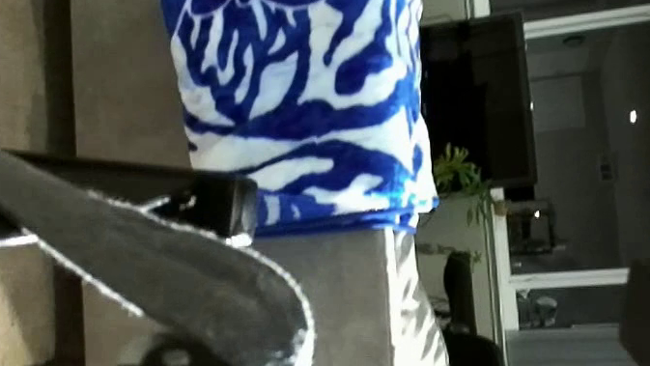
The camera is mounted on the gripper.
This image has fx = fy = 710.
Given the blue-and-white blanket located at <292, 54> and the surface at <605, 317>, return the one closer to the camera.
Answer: The blue-and-white blanket located at <292, 54>.
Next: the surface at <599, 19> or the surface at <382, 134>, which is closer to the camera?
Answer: The surface at <382, 134>.
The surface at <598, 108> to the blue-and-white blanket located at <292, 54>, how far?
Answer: 11.0 feet.
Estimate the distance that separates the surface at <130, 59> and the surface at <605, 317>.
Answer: 10.7 feet.
